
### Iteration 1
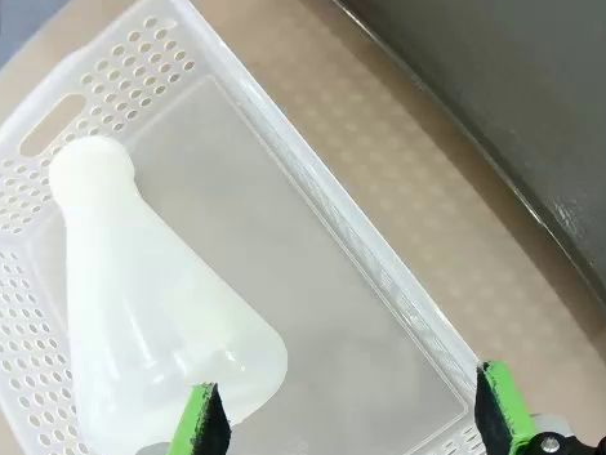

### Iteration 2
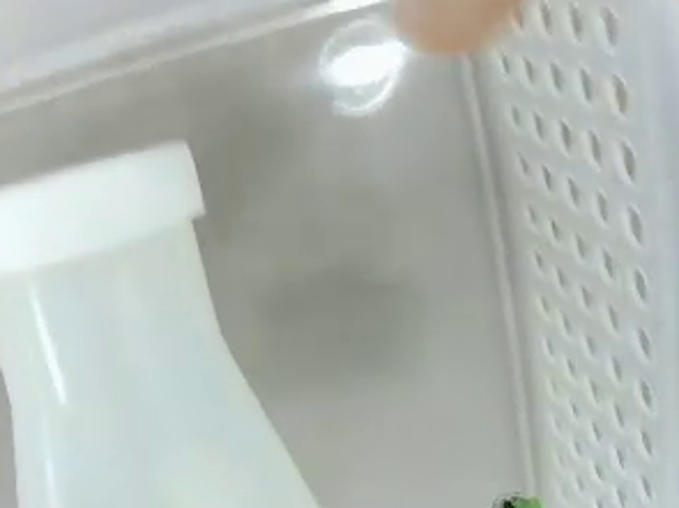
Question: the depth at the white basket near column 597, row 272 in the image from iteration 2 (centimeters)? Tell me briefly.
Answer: 17.0 cm, roughly.

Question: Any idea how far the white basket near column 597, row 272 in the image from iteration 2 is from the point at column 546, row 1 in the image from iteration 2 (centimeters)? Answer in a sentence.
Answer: I get 5.6 cm.

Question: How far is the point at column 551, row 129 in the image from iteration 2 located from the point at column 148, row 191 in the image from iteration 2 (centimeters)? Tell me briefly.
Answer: About 8.4 cm.

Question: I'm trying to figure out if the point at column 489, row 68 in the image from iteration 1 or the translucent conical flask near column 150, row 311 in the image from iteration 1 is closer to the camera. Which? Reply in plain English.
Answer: The translucent conical flask near column 150, row 311 in the image from iteration 1, it seems.

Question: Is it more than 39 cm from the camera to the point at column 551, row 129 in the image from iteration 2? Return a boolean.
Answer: false

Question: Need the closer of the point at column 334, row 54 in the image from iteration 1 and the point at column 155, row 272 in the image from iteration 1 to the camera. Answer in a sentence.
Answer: The nearer one is the point at column 155, row 272 in the image from iteration 1.

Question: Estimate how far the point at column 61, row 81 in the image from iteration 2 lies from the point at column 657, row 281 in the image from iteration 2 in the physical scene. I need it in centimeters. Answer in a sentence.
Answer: I get 13.2 cm.

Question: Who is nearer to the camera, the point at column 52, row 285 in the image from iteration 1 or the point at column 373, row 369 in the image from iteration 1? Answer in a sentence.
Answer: The point at column 373, row 369 in the image from iteration 1 is closer.

